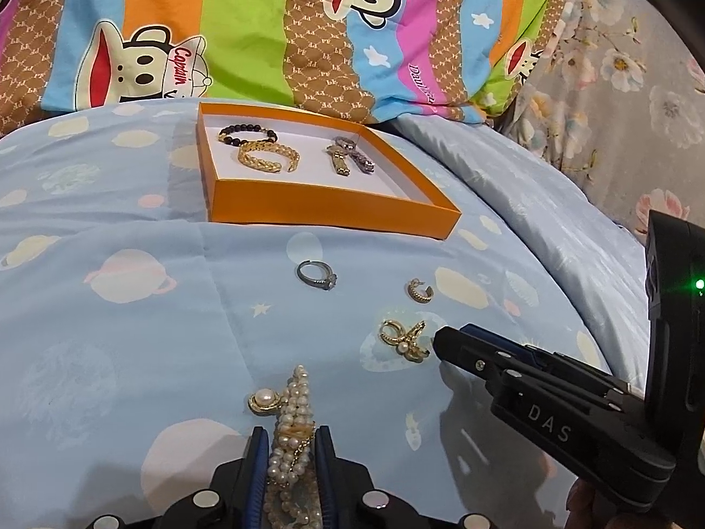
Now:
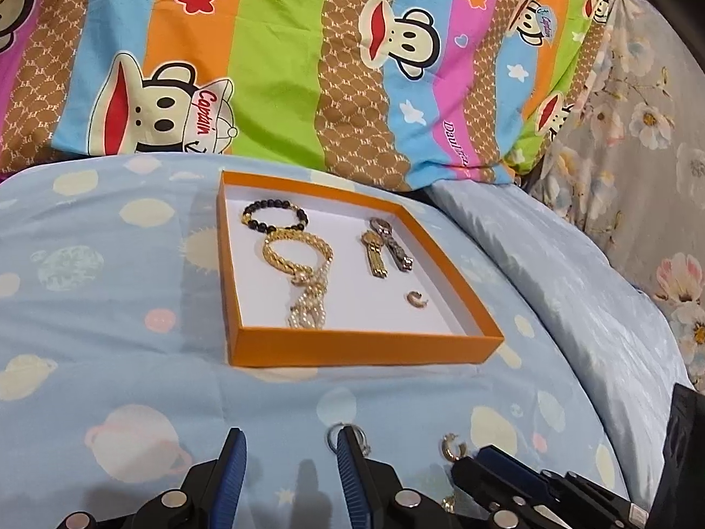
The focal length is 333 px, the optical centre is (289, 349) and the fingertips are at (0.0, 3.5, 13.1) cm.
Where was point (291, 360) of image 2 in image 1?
[265, 217]
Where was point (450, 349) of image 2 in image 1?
[408, 216]
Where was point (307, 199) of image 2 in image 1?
[276, 122]
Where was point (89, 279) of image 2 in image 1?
[89, 183]
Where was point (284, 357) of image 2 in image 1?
[258, 213]
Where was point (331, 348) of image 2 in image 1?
[296, 202]
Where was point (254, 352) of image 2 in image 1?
[230, 207]
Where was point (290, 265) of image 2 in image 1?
[262, 162]
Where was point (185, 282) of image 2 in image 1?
[171, 177]
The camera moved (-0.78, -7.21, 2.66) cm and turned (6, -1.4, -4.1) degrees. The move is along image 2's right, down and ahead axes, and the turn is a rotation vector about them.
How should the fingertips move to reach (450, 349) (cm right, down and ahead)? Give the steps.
Same point in image 1: (408, 216)
Lens distortion: too large to triangulate
Estimated depth ~ 21.4 cm
Right of the camera ~ 11.2 cm
Down from the camera ~ 0.0 cm
Offset = (right, down, depth) - fingertips = (11.2, 0.0, 21.4) - (0.0, 3.5, 13.1) = (11.2, -3.5, 8.3) cm
Would the fingertips close on that exact spot? no
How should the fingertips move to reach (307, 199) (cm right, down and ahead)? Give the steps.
Same point in image 1: (276, 122)
Lens distortion: too large to triangulate
Estimated depth ~ 32.0 cm
Right of the camera ~ 1.8 cm
Down from the camera ~ -15.6 cm
Offset = (right, down, depth) - fingertips = (1.8, -15.6, 32.0) - (0.0, 3.5, 13.1) = (1.8, -19.1, 18.9) cm
Would the fingertips close on that exact spot? no
